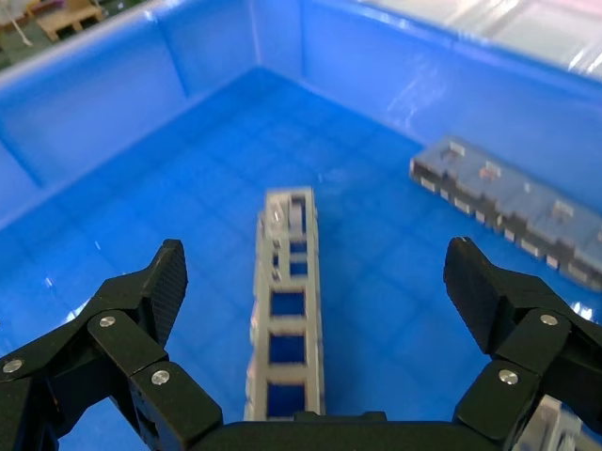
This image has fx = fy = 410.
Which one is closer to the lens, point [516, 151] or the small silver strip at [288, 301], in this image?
The small silver strip at [288, 301] is in front.

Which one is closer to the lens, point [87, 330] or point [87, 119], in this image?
Point [87, 330] is in front.

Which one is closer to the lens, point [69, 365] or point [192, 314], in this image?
Point [69, 365] is in front.

